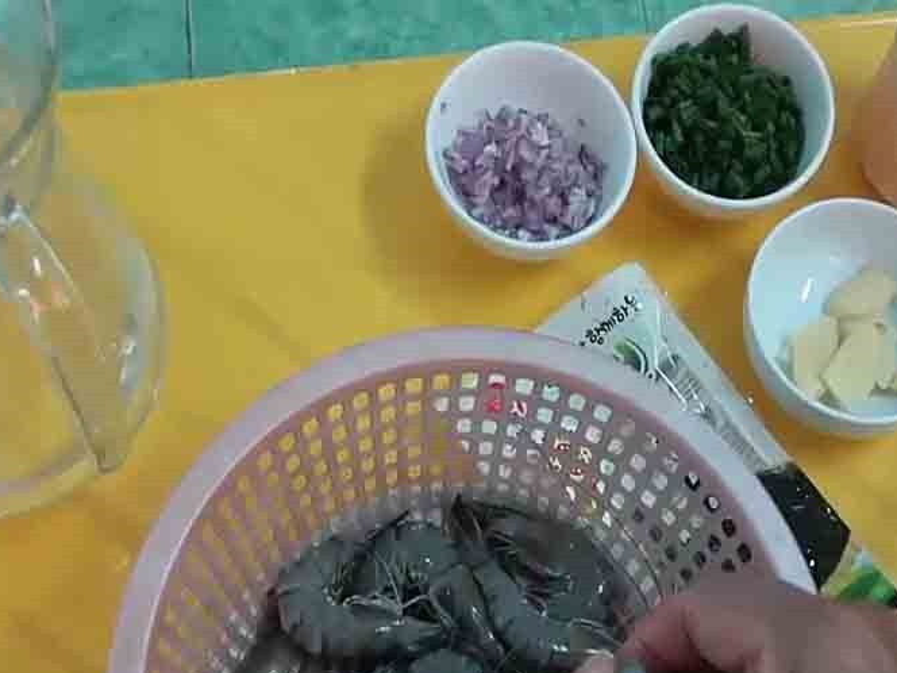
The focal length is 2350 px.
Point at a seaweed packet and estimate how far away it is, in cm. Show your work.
Position in the image: (727, 411)
Edge pixels: (595, 284), (894, 606)
Size in pixels = sqrt((894 - 595)^2 + (606 - 284)^2) = 439 px
Actual size: about 20.2 cm
Depth = focal length * actual size / size in pixels = 2350 * 20.2 / 439 = 108.1 cm
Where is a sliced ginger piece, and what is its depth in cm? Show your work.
Position in the image: (855, 366)
Edge pixels: (842, 404), (872, 323)
Size in pixels = sqrt((872 - 842)^2 + (404 - 323)^2) = 86 px
Actual size: about 4.0 cm
Depth = focal length * actual size / size in pixels = 2350 * 4.0 / 86 = 109.3 cm
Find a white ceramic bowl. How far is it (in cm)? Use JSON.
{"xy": [828, 266], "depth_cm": 110.6}
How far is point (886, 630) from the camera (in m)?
0.831
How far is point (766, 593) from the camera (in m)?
0.845
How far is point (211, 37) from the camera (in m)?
1.326
